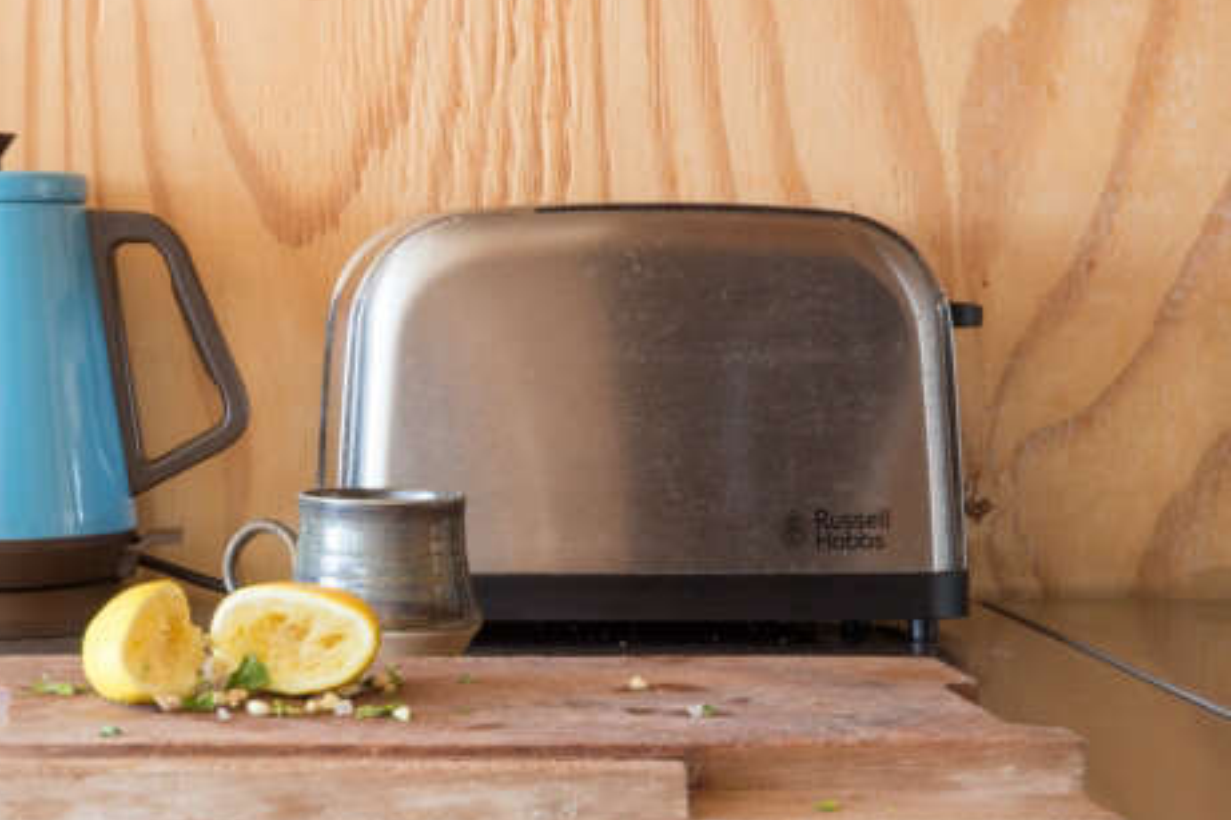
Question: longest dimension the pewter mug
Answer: 0.09 m.

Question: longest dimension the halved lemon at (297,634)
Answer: 0.06 m.

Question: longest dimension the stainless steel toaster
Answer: 0.29 m.

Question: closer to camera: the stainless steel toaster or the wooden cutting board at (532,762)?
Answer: The wooden cutting board.

